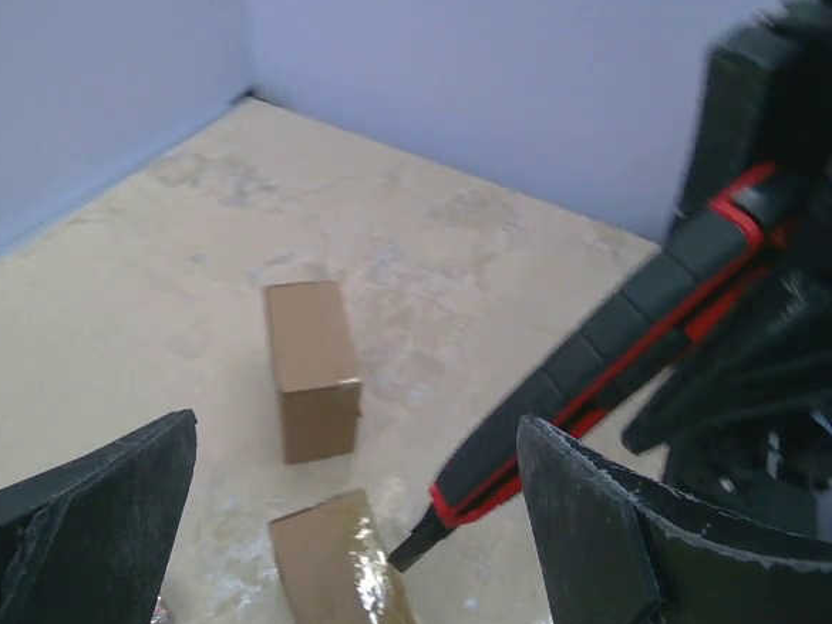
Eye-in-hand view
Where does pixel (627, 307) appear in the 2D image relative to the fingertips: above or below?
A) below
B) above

B

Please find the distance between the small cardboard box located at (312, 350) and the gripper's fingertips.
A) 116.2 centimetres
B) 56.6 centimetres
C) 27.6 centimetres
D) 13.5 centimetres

C

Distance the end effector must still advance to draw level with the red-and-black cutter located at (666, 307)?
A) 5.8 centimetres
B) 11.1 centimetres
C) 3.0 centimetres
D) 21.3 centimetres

C

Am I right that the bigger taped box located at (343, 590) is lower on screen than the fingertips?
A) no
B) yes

B

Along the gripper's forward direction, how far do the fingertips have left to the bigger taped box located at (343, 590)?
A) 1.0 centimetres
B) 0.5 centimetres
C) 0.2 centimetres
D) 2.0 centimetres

D

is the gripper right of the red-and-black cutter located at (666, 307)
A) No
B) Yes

A

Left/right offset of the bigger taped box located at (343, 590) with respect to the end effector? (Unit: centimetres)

1.5 centimetres to the left

